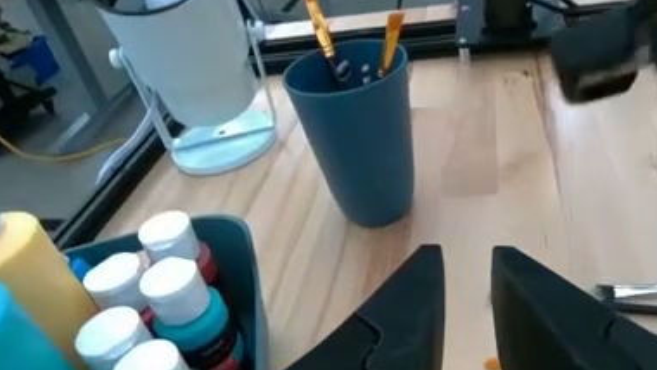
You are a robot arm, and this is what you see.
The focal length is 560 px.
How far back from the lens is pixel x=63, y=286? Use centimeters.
approximately 28.2 centimeters
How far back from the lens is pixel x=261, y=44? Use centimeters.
approximately 75.3 centimeters
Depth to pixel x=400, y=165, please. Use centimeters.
approximately 40.4 centimeters
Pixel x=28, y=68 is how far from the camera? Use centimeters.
approximately 308.9 centimeters
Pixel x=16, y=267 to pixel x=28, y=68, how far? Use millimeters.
approximately 3203 millimeters
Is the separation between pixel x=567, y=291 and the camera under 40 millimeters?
no
